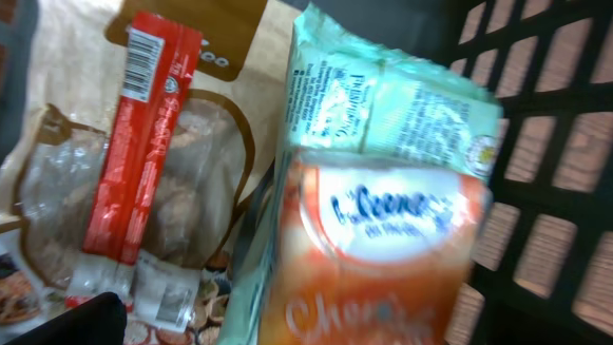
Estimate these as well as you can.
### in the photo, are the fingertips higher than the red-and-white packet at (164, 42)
No.

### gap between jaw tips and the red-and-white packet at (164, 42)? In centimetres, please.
14.6 centimetres.

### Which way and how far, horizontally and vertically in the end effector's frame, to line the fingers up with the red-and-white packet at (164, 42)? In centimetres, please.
6.8 centimetres left, then 6.4 centimetres up.

